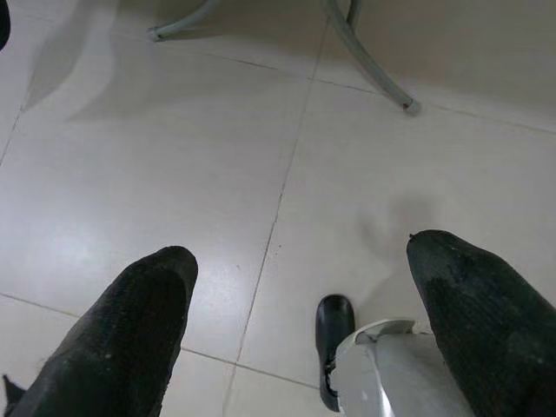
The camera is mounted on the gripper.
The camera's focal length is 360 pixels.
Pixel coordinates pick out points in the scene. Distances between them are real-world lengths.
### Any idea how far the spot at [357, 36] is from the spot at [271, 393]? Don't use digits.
sixty-six centimetres

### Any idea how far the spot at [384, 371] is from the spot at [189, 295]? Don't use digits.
sixteen centimetres

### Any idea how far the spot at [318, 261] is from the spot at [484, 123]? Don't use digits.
forty-one centimetres

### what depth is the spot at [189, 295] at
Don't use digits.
nine centimetres

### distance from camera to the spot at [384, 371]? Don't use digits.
twenty-one centimetres

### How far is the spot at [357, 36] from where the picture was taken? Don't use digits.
sixty-six centimetres

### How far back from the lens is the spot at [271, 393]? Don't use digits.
sixty centimetres

